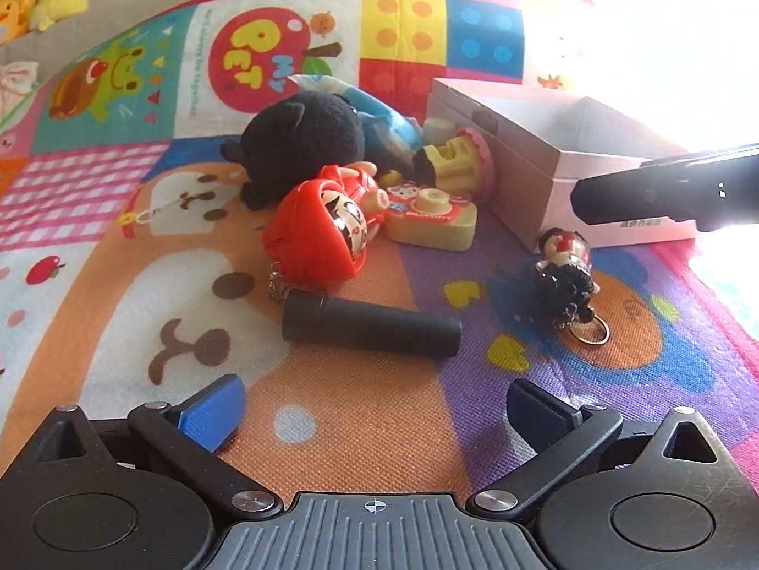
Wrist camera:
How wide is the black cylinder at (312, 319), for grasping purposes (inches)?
0.7 in.

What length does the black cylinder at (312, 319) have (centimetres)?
7.3 cm.

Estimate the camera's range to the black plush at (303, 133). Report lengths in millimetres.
229 mm.

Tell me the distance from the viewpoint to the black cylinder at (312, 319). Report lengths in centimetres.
16.4 cm.

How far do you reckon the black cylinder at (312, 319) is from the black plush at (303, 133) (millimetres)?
122 mm.

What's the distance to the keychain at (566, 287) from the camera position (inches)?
7.2 in.

